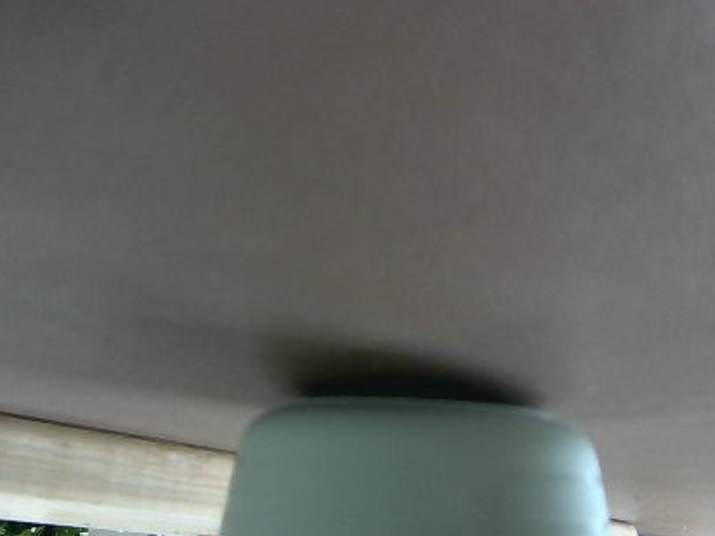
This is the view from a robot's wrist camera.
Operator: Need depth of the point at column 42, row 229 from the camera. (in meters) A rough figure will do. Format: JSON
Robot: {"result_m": 0.07}
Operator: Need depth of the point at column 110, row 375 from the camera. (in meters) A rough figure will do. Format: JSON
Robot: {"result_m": 0.13}
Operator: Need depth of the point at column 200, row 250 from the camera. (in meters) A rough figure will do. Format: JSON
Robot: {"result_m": 0.08}
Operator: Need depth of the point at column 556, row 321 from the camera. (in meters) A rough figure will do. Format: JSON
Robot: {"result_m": 0.09}
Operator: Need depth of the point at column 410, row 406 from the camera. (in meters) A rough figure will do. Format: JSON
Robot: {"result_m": 0.11}
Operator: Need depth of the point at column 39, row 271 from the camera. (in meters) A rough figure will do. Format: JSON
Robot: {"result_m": 0.08}
